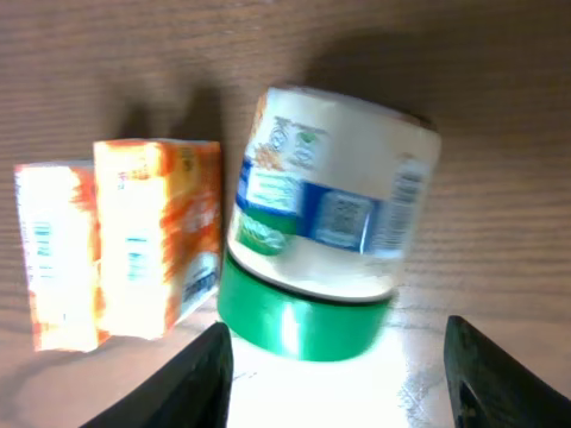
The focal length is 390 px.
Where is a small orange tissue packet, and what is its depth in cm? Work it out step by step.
Pixel: (158, 174)
Edges: (157, 139), (157, 337)
Size in the image = 337 - 139 = 198 px
Real size ≈ 7.4 cm
Distance from the camera = focal length × real size / size in the image = 390 × 7.4 / 198 = 14.6 cm
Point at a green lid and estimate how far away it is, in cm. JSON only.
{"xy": [308, 328], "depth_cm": 12.1}
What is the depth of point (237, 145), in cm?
18.1
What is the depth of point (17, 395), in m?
0.226
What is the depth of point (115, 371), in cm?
21.4
